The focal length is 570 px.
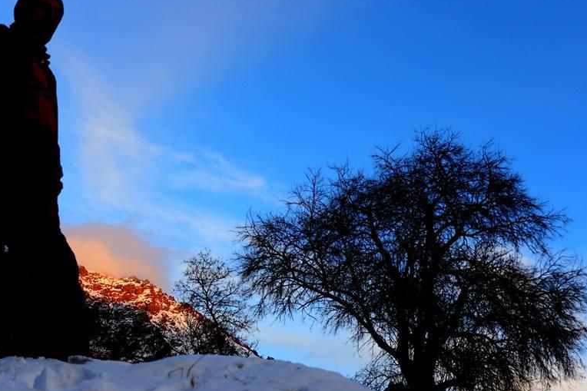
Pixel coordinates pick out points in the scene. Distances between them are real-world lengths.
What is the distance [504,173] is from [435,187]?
1.81 m

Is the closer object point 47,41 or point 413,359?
point 47,41

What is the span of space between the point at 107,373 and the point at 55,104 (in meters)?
3.27

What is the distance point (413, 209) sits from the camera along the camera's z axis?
1385cm

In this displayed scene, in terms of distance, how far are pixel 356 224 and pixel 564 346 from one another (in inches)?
219

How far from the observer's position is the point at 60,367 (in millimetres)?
4634

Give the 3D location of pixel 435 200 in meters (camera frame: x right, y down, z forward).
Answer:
(3.39, 0.12, 13.78)

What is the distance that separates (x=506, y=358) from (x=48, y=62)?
11352 mm

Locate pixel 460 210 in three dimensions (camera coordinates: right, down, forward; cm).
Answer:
(397, 35, 1367)

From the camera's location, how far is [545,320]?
520 inches

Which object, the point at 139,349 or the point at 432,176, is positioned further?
the point at 139,349

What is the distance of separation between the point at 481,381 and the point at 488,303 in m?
1.77

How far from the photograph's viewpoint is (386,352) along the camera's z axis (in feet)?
46.7

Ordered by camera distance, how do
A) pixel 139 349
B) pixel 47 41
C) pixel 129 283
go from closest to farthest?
pixel 47 41, pixel 139 349, pixel 129 283

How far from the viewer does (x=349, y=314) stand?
575 inches

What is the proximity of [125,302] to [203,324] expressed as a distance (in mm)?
4209

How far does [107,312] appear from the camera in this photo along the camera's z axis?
18.1 metres

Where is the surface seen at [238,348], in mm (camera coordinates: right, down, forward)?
(-1618, 4509, 16800)

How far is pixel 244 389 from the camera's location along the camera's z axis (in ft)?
14.3

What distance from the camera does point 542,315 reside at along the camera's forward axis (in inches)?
525

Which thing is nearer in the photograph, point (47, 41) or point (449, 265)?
point (47, 41)

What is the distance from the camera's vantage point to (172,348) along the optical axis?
16.8 meters

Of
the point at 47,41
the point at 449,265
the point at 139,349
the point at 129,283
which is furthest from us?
the point at 129,283
